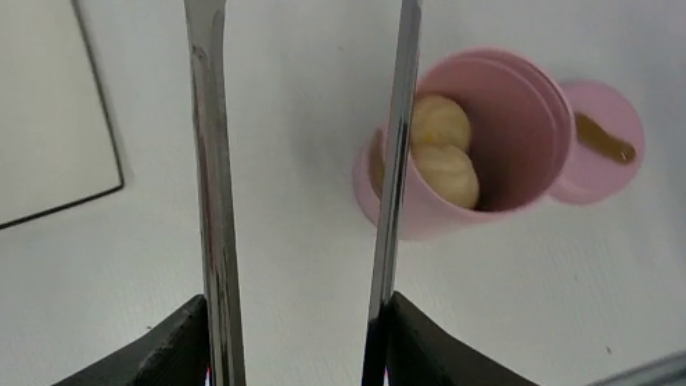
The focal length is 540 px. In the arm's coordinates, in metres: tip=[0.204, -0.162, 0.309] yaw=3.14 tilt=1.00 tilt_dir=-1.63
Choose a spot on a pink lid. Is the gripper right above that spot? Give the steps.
Pink lid: at (591, 178)
Going straight down, the gripper lands at: (265, 303)
Error right in the image ≈ 0.278 m
Error up in the image ≈ 0.103 m
Image right, in the arm's axes = (cos(yaw), sin(yaw)) = (cos(3.14), sin(3.14)) = (-1.000, 0.002)
Image up, in the arm's axes = (-sin(yaw), cos(yaw)) = (-0.002, -1.000)
Move = error right × image right + error up × image up = 0.278 × (-1.000, 0.002) + 0.103 × (-0.002, -1.000) = (-0.278, -0.102) m
Target = tip + move = (0.204, -0.162) + (-0.278, -0.102) = (-0.074, -0.264) m
Length of the move = √((-0.278)² + (-0.102)²) = 0.296 m
Lined up (within 0.02 m)? 0.296 ≥ 0.02, so no
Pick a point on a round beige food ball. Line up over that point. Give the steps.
Round beige food ball: at (440, 122)
Going straight down, the gripper lands at: (265, 303)
Error right in the image ≈ 0.121 m
Error up in the image ≈ 0.125 m
Image right, in the arm's axes = (cos(yaw), sin(yaw)) = (cos(3.14), sin(3.14)) = (-1.000, 0.002)
Image up, in the arm's axes = (-sin(yaw), cos(yaw)) = (-0.002, -1.000)
Move = error right × image right + error up × image up = 0.121 × (-1.000, 0.002) + 0.125 × (-0.002, -1.000) = (-0.121, -0.125) m
Target = tip + move = (0.204, -0.162) + (-0.121, -0.125) = (0.083, -0.287) m
Length of the move = √((-0.121)² + (-0.125)²) = 0.174 m
Lined up before moving (within 0.02 m)? 0.174 ≥ 0.02, so no
